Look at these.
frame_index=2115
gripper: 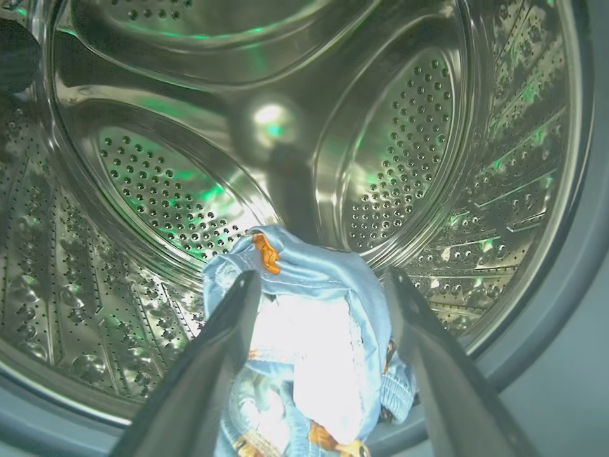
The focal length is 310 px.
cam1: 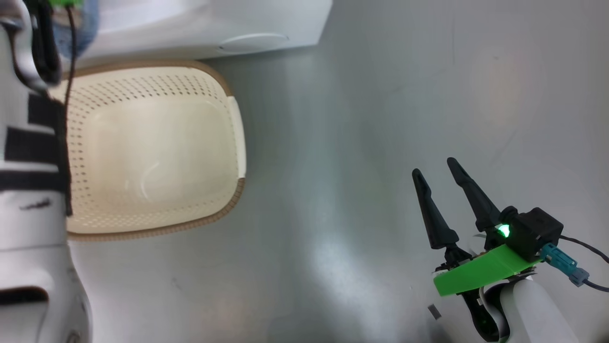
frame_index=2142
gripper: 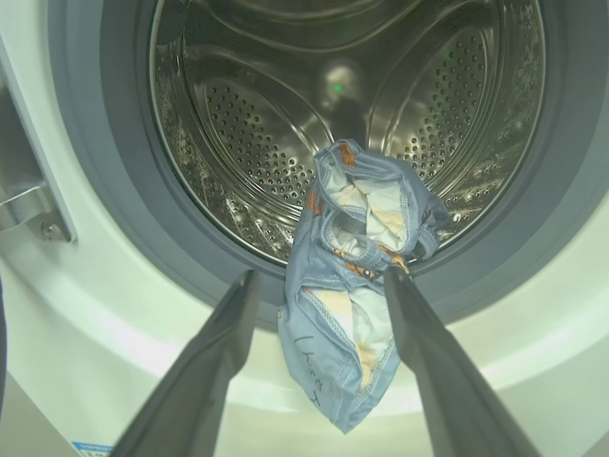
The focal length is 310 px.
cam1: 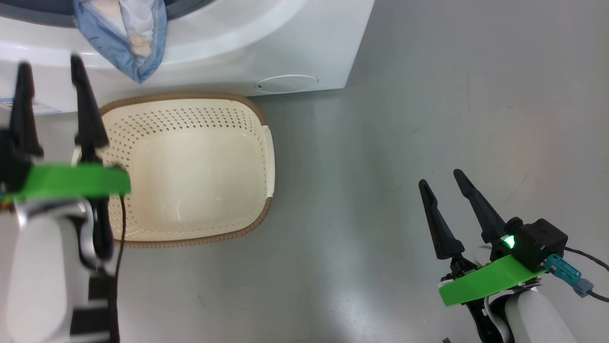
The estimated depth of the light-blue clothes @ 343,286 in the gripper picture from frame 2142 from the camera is 0.259 meters.
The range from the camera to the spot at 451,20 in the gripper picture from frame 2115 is 0.324 meters.
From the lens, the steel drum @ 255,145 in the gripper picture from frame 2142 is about 0.569 meters away.
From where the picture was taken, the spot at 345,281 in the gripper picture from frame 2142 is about 0.258 meters away.
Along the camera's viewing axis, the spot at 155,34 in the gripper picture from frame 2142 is 0.225 meters out.
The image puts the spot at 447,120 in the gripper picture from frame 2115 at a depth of 0.388 meters.
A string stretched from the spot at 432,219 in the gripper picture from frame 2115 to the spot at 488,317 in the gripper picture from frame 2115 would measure 0.281 meters.
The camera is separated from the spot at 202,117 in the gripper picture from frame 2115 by 0.383 meters.
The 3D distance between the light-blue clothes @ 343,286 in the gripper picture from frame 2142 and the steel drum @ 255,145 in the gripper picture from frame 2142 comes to 0.388 meters.
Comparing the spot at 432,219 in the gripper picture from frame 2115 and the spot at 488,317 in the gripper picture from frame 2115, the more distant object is the spot at 432,219 in the gripper picture from frame 2115.
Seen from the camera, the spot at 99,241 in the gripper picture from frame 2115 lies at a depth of 0.410 meters.
